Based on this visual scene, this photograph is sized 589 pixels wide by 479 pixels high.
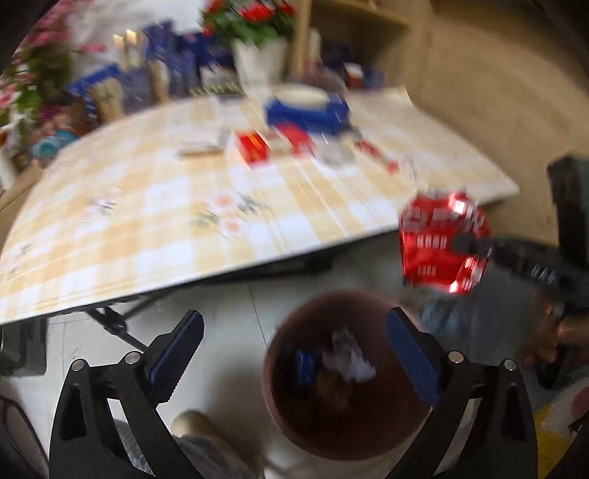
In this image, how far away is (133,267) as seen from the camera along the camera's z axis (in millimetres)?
163

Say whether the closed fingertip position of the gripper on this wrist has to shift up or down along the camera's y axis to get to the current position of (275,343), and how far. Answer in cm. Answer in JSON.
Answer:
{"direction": "down", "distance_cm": 9.8}

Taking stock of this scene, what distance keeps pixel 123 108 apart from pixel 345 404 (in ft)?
3.529

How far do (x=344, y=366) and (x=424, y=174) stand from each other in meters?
0.379

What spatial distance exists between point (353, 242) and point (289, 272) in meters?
0.185

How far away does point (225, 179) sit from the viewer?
0.804ft

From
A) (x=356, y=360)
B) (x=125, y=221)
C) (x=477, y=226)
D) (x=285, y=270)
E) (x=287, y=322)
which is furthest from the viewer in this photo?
(x=356, y=360)

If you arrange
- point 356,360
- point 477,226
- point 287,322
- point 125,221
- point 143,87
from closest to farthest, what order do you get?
point 477,226 → point 125,221 → point 287,322 → point 356,360 → point 143,87

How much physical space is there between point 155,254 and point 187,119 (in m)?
0.347

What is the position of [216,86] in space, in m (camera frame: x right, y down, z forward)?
(-0.293, -0.605, 0.677)

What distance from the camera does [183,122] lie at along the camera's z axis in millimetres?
363

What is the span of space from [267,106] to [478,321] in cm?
46.5

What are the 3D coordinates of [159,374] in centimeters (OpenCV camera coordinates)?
(-4.6, 4.5, 5.9)

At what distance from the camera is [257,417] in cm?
46.3

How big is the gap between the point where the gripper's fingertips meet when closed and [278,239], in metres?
0.076

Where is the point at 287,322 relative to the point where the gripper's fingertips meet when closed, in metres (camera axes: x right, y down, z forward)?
(-0.007, 0.074, 0.175)

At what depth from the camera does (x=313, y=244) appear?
194 millimetres

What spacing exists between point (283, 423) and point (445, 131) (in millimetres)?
818

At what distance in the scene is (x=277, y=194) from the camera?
233mm

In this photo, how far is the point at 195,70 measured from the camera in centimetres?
58.1

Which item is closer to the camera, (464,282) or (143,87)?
(464,282)

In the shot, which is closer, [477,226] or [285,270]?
[477,226]

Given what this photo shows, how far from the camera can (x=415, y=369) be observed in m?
0.071

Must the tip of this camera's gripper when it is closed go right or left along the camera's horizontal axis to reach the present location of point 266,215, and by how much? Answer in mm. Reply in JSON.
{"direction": "left", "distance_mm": 24}

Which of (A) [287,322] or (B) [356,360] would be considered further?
(B) [356,360]

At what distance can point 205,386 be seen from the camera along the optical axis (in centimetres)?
50.0

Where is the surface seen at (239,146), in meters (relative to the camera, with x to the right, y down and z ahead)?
(-0.076, -0.141, 0.297)
